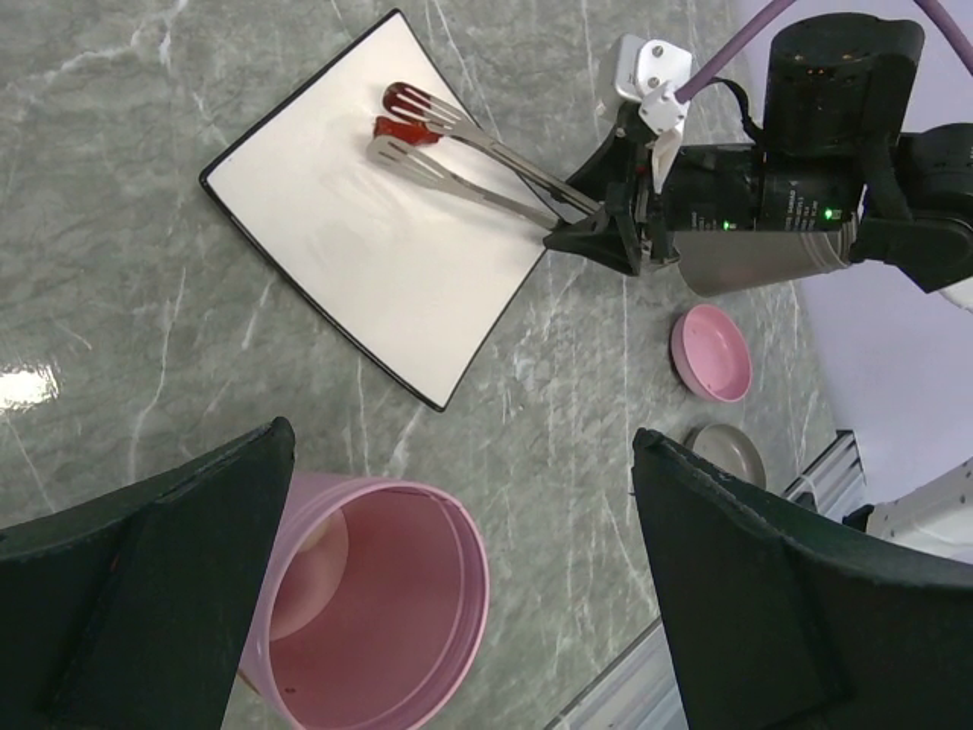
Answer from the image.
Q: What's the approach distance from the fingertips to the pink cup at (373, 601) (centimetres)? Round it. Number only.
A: 3
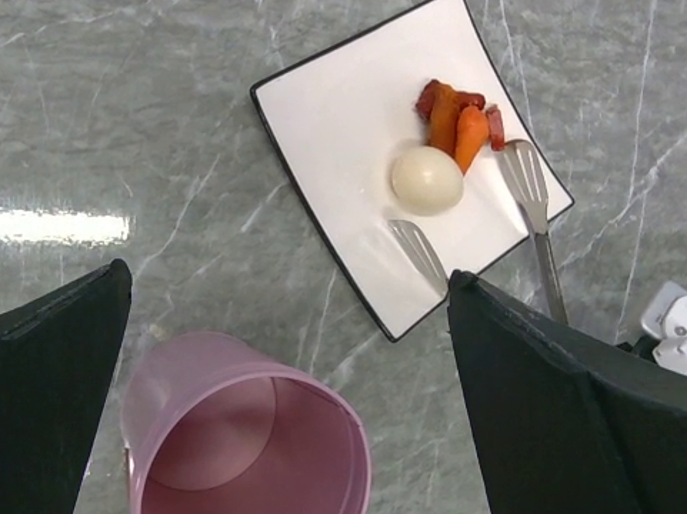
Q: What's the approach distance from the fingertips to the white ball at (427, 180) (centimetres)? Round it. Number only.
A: 21
